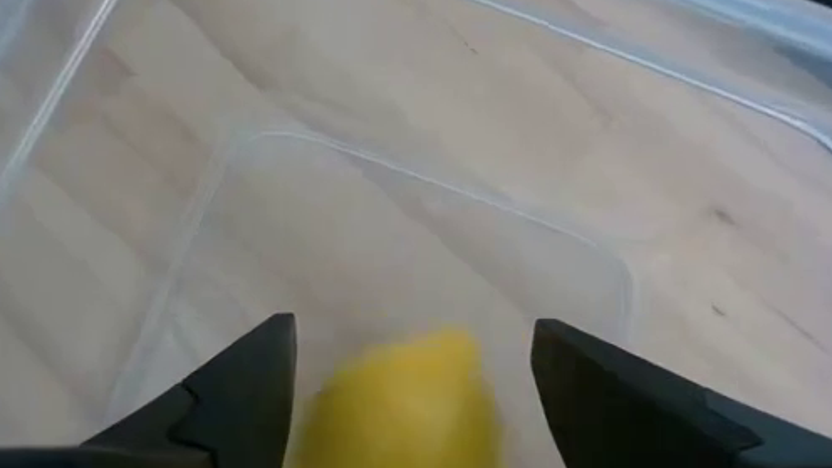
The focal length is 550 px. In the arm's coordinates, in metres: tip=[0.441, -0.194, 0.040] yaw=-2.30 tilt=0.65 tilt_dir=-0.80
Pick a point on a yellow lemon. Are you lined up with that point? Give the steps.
Yellow lemon: pixel (401, 433)
Where the gripper would land if lowered straight down: (393, 354)
Gap right in the picture ≈ 0.000 m
Gap up in the picture ≈ -0.018 m
Picture right, in the arm's axes = (cos(yaw), sin(yaw)) = (cos(-2.30), sin(-2.30)) = (-0.666, -0.746)
Picture up, in the arm's axes = (-sin(yaw), cos(yaw)) = (0.746, -0.666)
Move = gap right · picture right + gap up · picture up = 0.000 · (-0.666, -0.746) + (-0.018) · (0.746, -0.666) = (-0.013, 0.012) m
Goal = tip + move = (0.441, -0.194) + (-0.013, 0.012) = (0.428, -0.182) m
Distance to move = √((-0.013)² + 0.012²) = 0.018 m
Lined up (within 0.02 m)? 0.018 < 0.02, so yes
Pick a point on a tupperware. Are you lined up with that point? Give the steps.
Tupperware: pixel (764, 126)
Where the gripper would land if lowered straight down: (393, 354)
Gap right in the picture ≈ 0.122 m
Gap up in the picture ≈ 0.073 m
Picture right, in the arm's axes = (cos(yaw), sin(yaw)) = (cos(-2.30), sin(-2.30)) = (-0.666, -0.746)
Picture up, in the arm's axes = (-sin(yaw), cos(yaw)) = (0.746, -0.666)
Move = gap right · picture right + gap up · picture up = 0.122 · (-0.666, -0.746) + 0.073 · (0.746, -0.666) = (-0.027, -0.140) m
Goal = tip + move = (0.441, -0.194) + (-0.027, -0.140) = (0.414, -0.334) m
Distance to move = √((-0.027)² + (-0.140)²) = 0.143 m
Lined up (within 0.02 m)? 0.143 ≥ 0.02, so no
